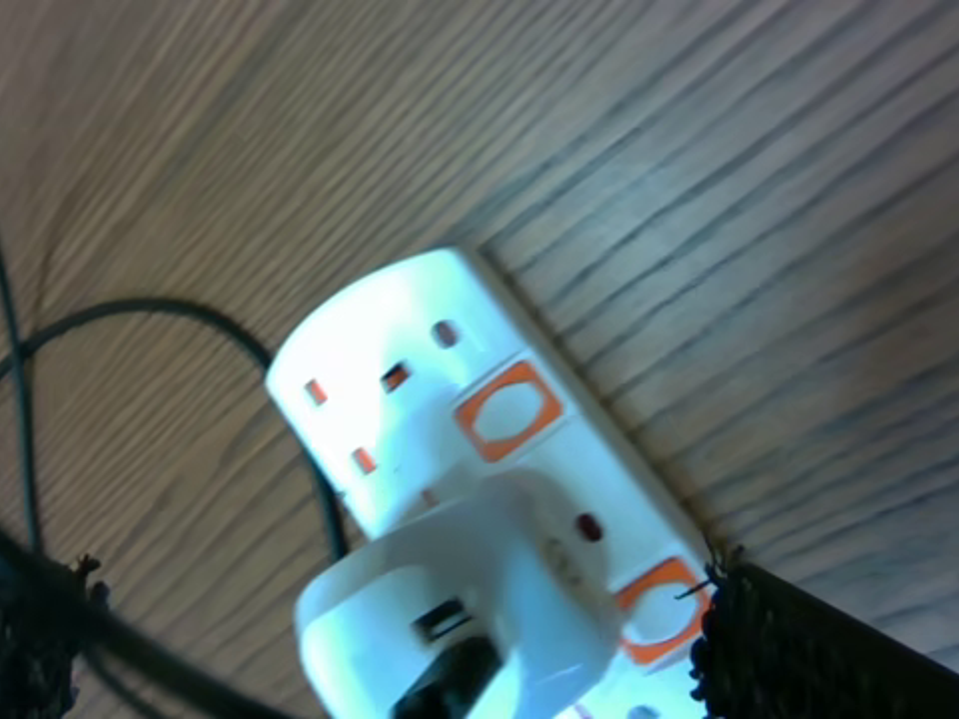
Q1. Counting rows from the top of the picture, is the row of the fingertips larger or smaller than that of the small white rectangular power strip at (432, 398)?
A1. Larger

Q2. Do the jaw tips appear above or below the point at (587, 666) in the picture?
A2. Above

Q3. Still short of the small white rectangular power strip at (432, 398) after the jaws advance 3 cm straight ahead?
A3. Yep

